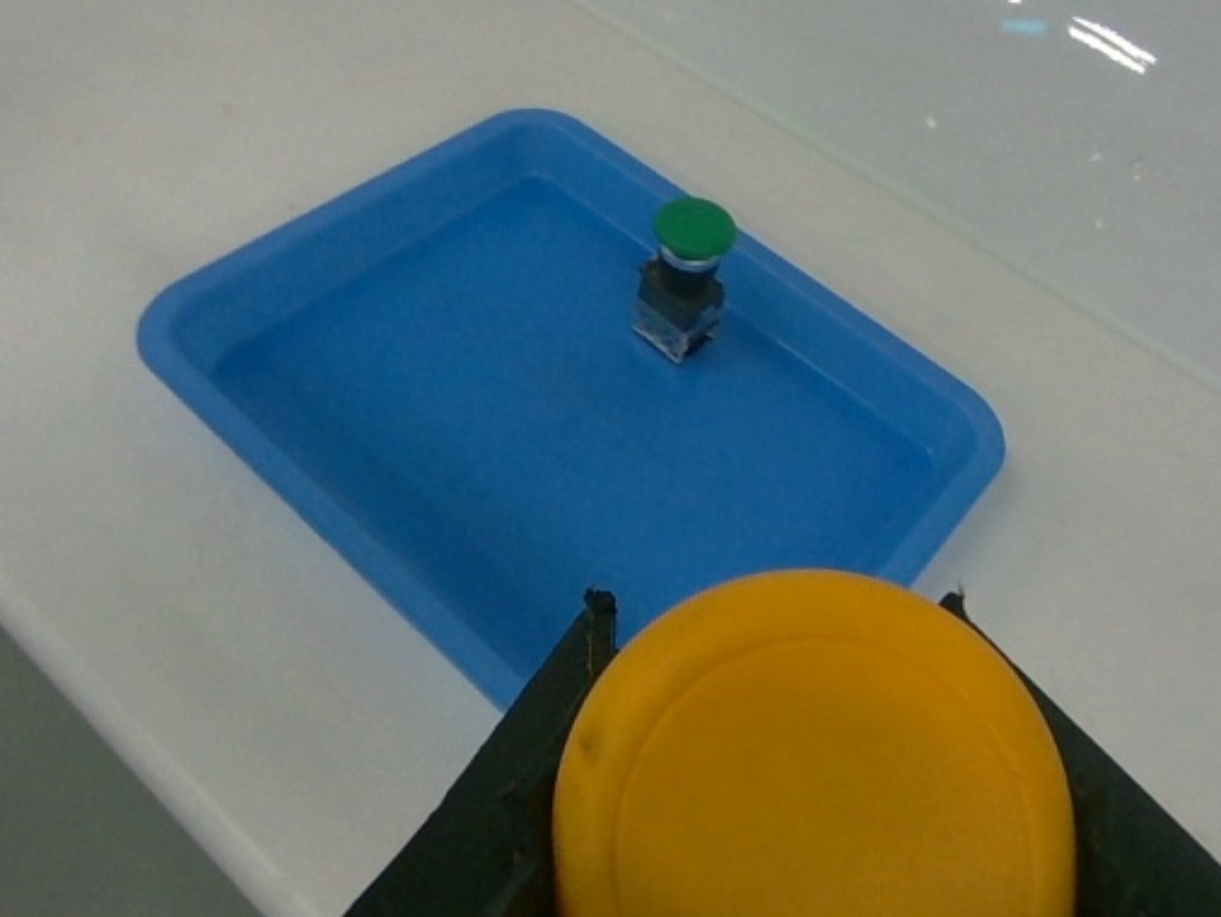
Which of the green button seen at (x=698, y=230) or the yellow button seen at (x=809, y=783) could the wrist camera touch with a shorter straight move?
The yellow button
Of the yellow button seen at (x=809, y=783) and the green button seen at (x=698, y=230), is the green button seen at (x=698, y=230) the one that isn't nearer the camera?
Yes
